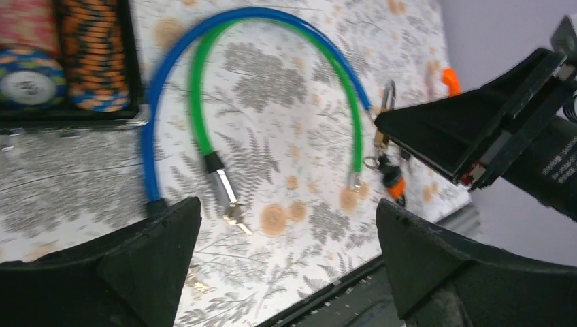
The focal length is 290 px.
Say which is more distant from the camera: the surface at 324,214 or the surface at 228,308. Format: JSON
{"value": "surface at 324,214"}
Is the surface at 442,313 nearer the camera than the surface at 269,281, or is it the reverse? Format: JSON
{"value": "surface at 442,313"}
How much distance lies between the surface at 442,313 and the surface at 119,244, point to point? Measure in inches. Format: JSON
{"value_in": 4}
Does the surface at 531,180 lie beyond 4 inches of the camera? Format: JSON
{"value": true}
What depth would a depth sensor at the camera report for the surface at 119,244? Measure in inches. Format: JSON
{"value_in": 3}
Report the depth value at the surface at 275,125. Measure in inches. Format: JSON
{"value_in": 15}
